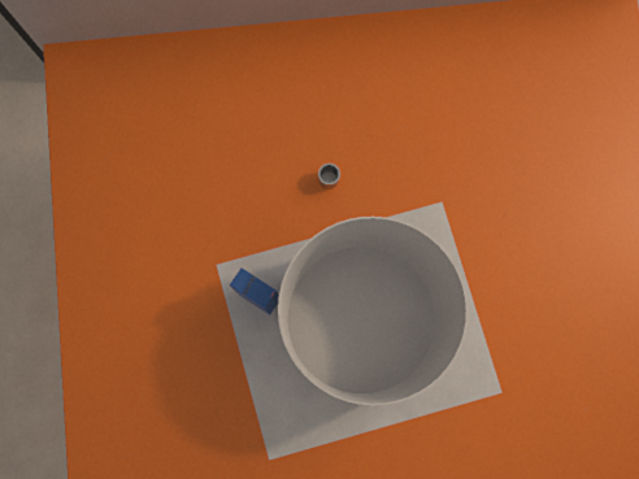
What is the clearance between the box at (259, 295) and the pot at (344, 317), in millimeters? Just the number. 10
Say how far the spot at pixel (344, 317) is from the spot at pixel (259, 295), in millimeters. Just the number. 180
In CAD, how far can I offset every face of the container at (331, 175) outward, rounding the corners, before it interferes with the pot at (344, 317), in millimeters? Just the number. 100
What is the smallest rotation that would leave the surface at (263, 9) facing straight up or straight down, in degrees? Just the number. 90
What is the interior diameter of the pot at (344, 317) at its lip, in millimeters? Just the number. 252
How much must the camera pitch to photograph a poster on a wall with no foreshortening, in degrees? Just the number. 78
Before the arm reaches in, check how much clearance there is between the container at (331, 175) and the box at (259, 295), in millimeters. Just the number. 197
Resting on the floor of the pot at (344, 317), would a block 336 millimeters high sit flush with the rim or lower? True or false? False
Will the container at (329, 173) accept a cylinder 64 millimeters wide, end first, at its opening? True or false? False
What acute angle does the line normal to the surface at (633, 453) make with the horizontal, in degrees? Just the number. 90
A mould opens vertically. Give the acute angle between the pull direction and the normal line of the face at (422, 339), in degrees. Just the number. 1
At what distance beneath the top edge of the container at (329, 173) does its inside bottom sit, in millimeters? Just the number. 31
